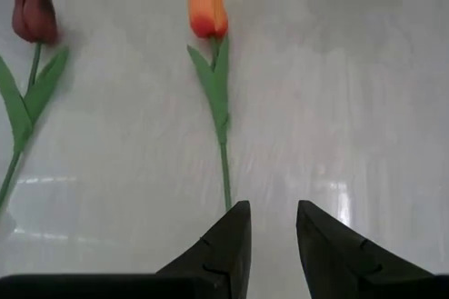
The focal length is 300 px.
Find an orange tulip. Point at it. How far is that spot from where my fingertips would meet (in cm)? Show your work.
Where the fingertips would meet: pixel (274, 216), depth ~ 10.9 cm
Orange tulip: pixel (208, 16), depth ~ 26.6 cm
Forward = object depth - fingertip depth = 26.6 - 10.9 = 15.7 cm
Right of the fingertips ~ -4.5 cm
Down from the fingertips ~ -15.4 cm
Total distance = sqrt(forward**2 + right**2 + down**2) = sqrt(15.7**2 + (-4.5)**2 + (-15.4)**2) = 22.4 cm
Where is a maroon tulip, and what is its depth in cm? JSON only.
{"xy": [34, 21], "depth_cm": 28.2}
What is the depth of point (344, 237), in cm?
7.5
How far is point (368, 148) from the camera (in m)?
0.241
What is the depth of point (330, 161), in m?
0.242
